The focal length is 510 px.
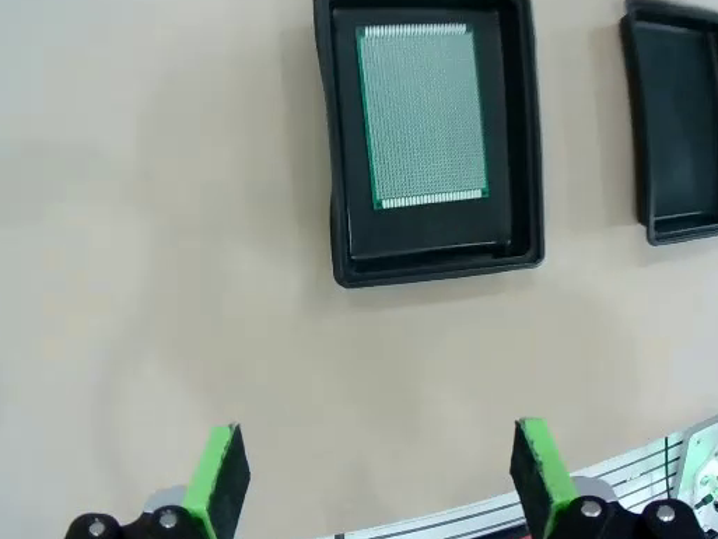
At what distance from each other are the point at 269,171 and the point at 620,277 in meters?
0.280

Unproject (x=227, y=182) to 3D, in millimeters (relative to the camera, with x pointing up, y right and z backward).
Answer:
(55, -83, -310)

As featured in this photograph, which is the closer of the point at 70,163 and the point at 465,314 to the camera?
the point at 70,163

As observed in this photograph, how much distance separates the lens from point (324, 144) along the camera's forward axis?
0.314m

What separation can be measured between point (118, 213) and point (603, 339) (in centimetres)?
37.6

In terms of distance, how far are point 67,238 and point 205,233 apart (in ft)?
0.318

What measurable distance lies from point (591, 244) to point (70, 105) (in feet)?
1.260

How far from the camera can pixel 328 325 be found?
0.338 meters

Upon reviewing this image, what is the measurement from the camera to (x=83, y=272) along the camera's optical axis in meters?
0.305

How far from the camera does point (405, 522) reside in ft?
1.794

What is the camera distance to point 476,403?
0.369 meters

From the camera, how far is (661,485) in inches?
23.80

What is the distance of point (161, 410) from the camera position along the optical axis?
33.3 cm

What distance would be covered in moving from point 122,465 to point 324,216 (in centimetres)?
24.3

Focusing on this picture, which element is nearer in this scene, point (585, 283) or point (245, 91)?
point (245, 91)

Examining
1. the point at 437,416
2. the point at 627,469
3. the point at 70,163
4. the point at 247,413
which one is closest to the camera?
the point at 70,163

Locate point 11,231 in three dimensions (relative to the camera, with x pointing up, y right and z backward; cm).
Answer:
(2.7, -24.0, -29.1)

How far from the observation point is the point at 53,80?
27.6cm

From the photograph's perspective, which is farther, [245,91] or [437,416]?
[437,416]

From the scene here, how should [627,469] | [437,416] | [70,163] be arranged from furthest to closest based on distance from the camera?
[627,469] → [437,416] → [70,163]

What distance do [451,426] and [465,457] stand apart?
0.111 feet

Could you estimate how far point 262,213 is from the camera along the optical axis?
0.317 meters

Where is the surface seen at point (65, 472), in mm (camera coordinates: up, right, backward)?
(-159, -235, -331)
